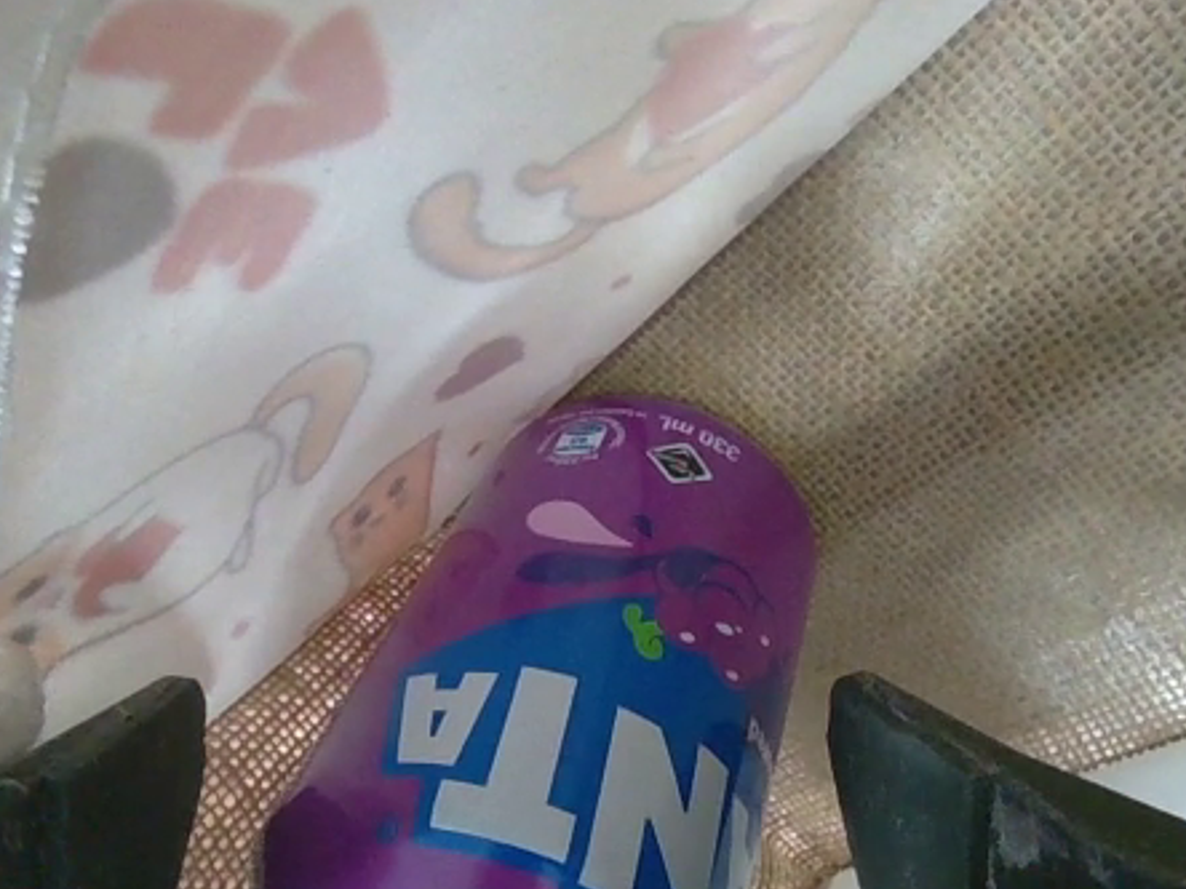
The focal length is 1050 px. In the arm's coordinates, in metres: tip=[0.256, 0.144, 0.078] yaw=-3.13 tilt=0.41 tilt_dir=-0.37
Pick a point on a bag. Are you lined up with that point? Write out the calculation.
Bag: pixel (986, 377)
Going straight down, the gripper lands at: (514, 691)
Error right in the image ≈ 0.053 m
Error up in the image ≈ 0.026 m
Image right, in the arm's axes = (cos(yaw), sin(yaw)) = (cos(-3.13), sin(-3.13)) = (-1.000, -0.012)
Image up, in the arm's axes = (-sin(yaw), cos(yaw)) = (0.012, -1.000)
Move = error right * image right + error up * image up = 0.053 * (-1.000, -0.012) + 0.026 * (0.012, -1.000) = (-0.053, -0.027) m
Goal = tip + move = (0.256, 0.144) + (-0.053, -0.027) = (0.203, 0.117) m
Distance to move = sqrt((-0.053)^2 + (-0.027)^2) = 0.059 m
Lined up (within 0.02 m)? 0.059 >= 0.02, so no
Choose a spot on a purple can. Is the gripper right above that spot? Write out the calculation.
Purple can: pixel (586, 700)
Going straight down, the gripper lands at: (514, 691)
Error right in the image ≈ 0.014 m
Error up in the image ≈ 0.016 m
Image right, in the arm's axes = (cos(yaw), sin(yaw)) = (cos(-3.13), sin(-3.13)) = (-1.000, -0.012)
Image up, in the arm's axes = (-sin(yaw), cos(yaw)) = (0.012, -1.000)
Move = error right * image right + error up * image up = 0.014 * (-1.000, -0.012) + 0.016 * (0.012, -1.000) = (-0.014, -0.016) m
Goal = tip + move = (0.256, 0.144) + (-0.014, -0.016) = (0.242, 0.128) m
Distance to move = sqrt((-0.014)^2 + (-0.016)^2) = 0.021 m
Lined up (within 0.02 m)? 0.021 >= 0.02, so no
